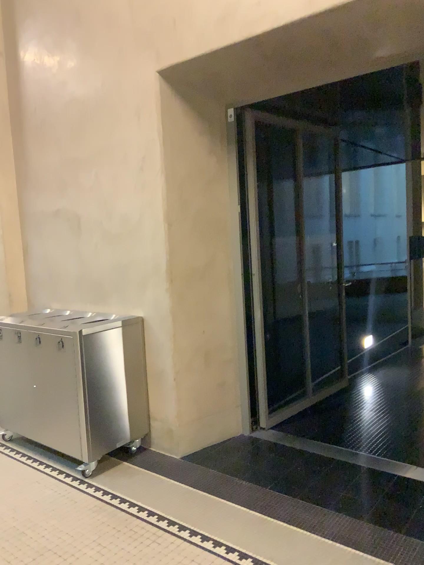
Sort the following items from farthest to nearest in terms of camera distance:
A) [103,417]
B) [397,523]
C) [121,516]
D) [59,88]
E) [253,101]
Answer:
1. [59,88]
2. [253,101]
3. [103,417]
4. [121,516]
5. [397,523]

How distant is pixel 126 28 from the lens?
129 inches

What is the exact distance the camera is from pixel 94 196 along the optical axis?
12.1ft

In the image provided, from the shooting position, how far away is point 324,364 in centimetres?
495

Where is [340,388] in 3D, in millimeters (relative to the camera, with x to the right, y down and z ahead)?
(1264, 1099, 4605)

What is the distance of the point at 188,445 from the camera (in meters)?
3.44

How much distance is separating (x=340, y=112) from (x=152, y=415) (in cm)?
318

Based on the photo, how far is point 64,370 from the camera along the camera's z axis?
331cm

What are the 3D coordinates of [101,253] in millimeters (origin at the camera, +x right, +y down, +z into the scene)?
(-865, -178, 3715)

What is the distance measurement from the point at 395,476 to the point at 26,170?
381cm

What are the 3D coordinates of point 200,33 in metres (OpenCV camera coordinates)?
(-0.06, -1.49, 2.89)

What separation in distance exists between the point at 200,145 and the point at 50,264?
5.76 feet

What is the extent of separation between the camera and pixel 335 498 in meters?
2.72

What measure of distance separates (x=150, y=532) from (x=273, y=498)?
0.73 metres

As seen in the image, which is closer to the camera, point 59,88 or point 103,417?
point 103,417

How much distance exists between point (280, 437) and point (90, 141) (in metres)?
2.69

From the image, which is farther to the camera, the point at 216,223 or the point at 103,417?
the point at 216,223

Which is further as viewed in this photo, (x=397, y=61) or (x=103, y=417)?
(x=103, y=417)

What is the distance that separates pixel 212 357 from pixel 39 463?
1.43m

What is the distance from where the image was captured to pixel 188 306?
11.1ft

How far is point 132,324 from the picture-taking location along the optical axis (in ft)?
10.9

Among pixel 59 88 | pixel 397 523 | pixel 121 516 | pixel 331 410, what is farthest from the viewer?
pixel 331 410

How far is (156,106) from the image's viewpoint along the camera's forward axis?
10.4ft
